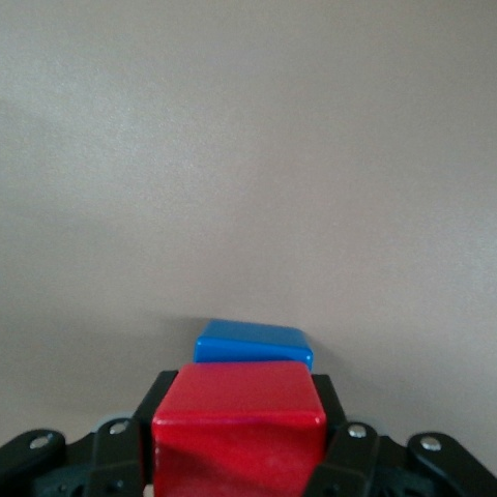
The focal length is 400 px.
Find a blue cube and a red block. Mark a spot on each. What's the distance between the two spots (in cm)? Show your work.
Blue cube: pixel (252, 344), depth ≈ 16.6 cm
Red block: pixel (239, 427), depth ≈ 11.9 cm
Offset in the image plane ≈ 1.4 cm
Depth offset = 16.6 − 11.9 = 4.7 cm
Total distance = √(offset in the image plane² + depth offset²) = √(1.4² + 4.7²) = 4.9 cm
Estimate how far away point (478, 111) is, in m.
0.219
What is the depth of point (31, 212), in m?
0.206
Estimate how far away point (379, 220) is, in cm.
21.6
